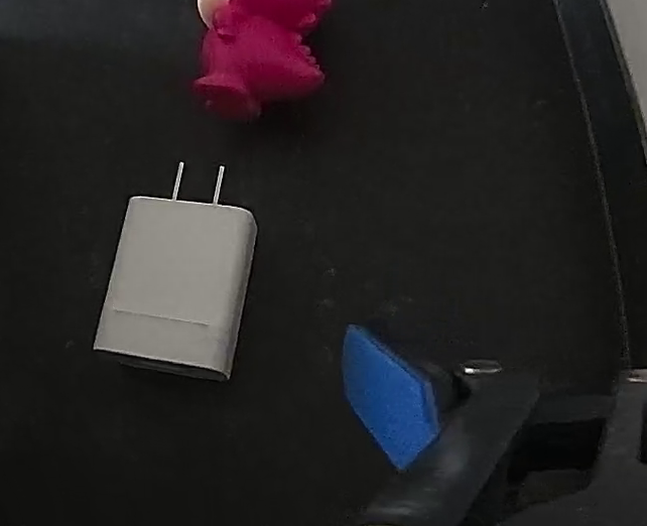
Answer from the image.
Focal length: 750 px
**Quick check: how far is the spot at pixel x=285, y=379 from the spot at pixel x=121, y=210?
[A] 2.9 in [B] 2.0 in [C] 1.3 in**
[A]

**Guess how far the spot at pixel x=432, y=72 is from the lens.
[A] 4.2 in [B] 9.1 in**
[B]

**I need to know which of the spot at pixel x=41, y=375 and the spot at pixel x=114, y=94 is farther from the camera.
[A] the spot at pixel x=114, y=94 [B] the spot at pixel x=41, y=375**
[A]

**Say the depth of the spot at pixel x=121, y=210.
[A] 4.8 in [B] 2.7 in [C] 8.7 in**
[C]

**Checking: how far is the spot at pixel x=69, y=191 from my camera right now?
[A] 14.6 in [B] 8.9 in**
[B]

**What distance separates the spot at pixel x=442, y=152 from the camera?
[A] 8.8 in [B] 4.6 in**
[A]

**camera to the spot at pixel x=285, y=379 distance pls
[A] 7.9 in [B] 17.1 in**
[A]

